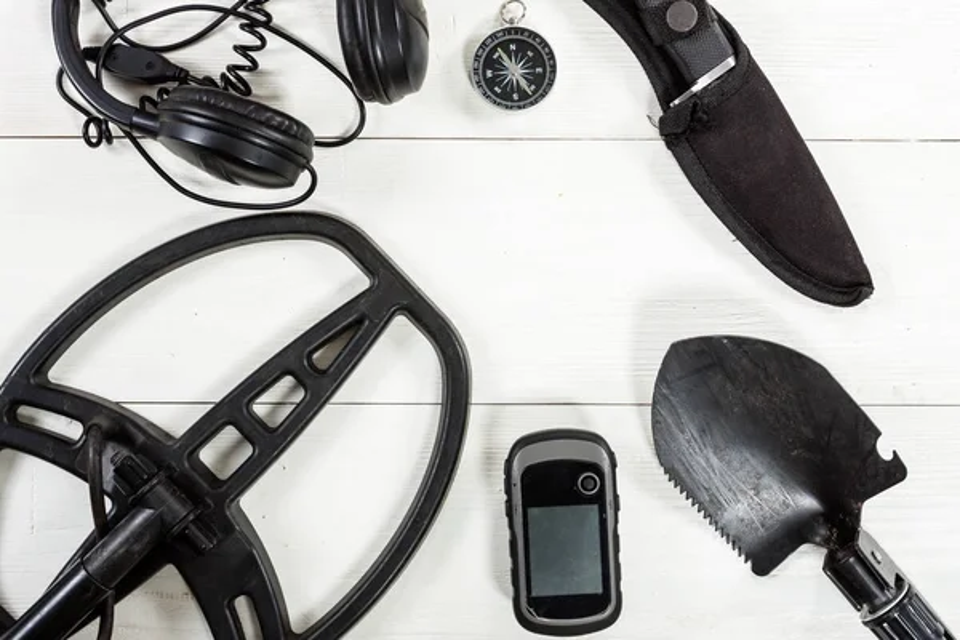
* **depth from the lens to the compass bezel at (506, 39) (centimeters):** 81.8
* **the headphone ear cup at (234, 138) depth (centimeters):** 74.5
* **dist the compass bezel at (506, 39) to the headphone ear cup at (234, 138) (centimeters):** 16.1
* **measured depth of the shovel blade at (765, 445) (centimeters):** 81.2
